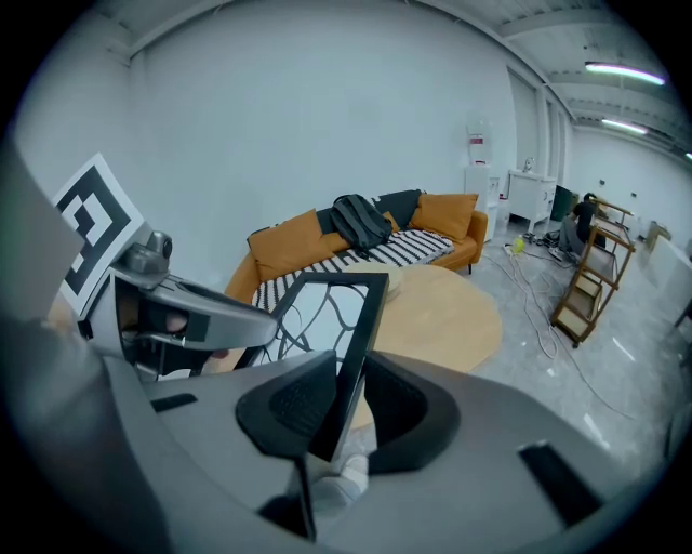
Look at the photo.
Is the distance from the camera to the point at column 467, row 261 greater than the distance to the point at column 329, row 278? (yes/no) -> yes
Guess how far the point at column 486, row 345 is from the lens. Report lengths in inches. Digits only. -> 13.8
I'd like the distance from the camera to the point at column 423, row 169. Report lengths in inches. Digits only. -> 49.0
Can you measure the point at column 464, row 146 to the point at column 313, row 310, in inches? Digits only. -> 81.2
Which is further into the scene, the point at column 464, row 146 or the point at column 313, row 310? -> point at column 464, row 146
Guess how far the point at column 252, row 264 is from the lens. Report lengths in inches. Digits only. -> 38.7
